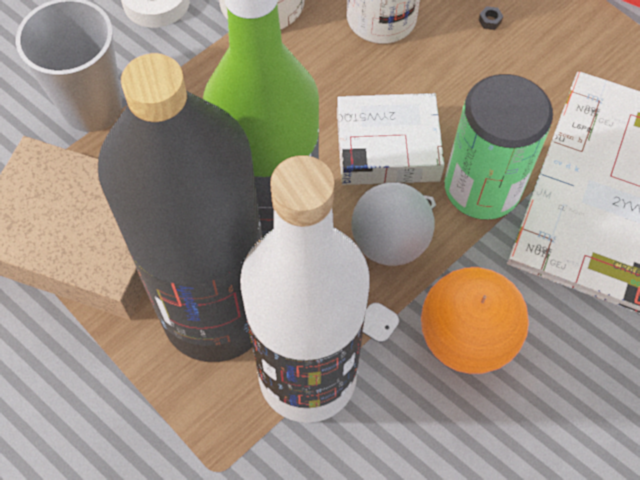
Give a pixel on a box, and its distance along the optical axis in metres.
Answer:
(389, 139), 0.757 metres

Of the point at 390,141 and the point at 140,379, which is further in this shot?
the point at 390,141

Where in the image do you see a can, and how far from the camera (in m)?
(497,145), 0.650 m

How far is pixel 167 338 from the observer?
0.708 m

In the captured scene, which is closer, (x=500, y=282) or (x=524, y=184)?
(x=500, y=282)

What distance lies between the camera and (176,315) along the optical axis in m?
0.615

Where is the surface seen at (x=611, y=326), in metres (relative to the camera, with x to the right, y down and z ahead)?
(0.234, 0.069, 0.715)

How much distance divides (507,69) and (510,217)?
0.154 m

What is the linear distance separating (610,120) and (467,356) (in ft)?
0.916

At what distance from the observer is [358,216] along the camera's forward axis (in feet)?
2.295

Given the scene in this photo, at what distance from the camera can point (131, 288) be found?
693mm

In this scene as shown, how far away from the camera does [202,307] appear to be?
0.595 m

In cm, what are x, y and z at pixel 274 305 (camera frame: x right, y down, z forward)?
(-2.6, 3.7, 50.0)

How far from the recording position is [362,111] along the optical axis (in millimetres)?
769

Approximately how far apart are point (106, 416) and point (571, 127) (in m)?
0.461

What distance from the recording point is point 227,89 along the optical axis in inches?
21.62

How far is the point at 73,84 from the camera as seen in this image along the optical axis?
0.715m

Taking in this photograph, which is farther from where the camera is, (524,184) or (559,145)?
(559,145)

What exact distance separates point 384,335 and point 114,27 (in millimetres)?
396
